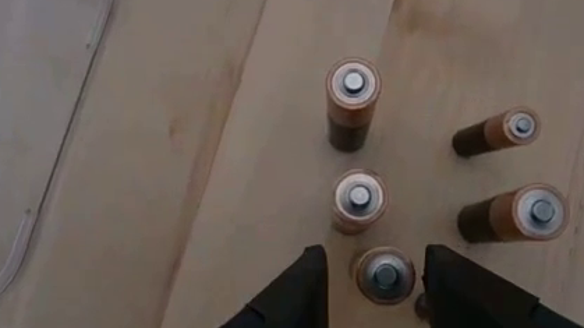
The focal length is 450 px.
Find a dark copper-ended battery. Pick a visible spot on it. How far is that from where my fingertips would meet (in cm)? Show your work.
Where the fingertips would meet: pixel (369, 268), depth: about 11.0 cm
Dark copper-ended battery: pixel (354, 78), depth: about 11.2 cm
Ahead = object depth - fingertip depth = 11.2 - 11.0 = 0.2 cm
Right of the fingertips: about -0.3 cm
Down from the fingertips: about -4.6 cm
Distance = sqrt(ahead^2 + right^2 + down^2) = sqrt(0.2^2 + (-0.3)^2 + (-4.6)^2) = 4.6 cm
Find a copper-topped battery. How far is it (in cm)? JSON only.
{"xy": [509, 130], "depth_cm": 11.7}
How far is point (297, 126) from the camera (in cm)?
16.2
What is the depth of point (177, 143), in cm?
16.2
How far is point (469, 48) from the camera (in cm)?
16.5
